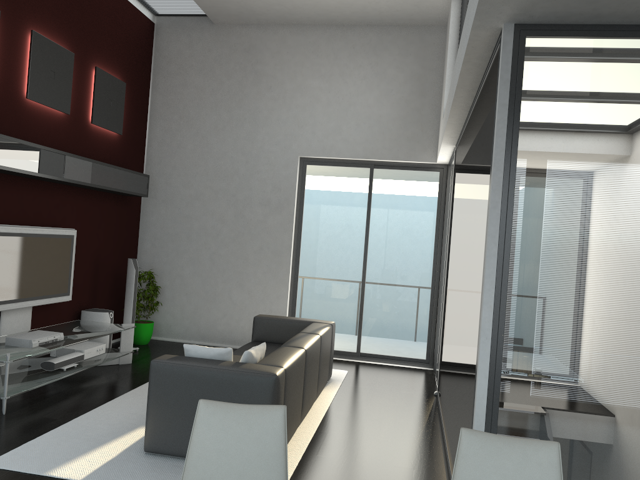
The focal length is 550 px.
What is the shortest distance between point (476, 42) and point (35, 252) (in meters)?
4.61

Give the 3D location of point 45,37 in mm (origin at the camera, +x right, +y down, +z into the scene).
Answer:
(-2790, -2060, 5630)

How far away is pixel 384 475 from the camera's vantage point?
148 inches

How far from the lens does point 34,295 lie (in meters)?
5.53

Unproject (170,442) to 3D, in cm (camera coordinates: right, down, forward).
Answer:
(-102, 138, 376)

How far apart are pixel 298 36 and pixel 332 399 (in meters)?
4.87

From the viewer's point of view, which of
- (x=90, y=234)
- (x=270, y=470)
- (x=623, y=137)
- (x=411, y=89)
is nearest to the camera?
(x=270, y=470)

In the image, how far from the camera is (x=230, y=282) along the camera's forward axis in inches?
303

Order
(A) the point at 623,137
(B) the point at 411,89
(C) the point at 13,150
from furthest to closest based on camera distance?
1. (B) the point at 411,89
2. (C) the point at 13,150
3. (A) the point at 623,137

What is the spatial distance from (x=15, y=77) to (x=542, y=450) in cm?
556

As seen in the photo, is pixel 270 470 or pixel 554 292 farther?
pixel 554 292

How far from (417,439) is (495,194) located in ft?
8.53

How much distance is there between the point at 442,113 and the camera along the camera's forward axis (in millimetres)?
6309

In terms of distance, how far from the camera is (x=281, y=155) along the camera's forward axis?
299 inches

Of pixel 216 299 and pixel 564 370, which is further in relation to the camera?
pixel 216 299

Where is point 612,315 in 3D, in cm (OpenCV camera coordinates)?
(139, 36, 264)

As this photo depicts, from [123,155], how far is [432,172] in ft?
13.5

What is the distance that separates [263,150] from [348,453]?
182 inches

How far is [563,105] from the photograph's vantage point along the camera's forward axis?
2.69 m

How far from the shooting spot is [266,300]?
25.0 feet

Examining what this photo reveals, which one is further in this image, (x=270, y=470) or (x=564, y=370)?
(x=564, y=370)

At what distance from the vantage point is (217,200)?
775 cm

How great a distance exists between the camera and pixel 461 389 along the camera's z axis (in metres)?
3.52
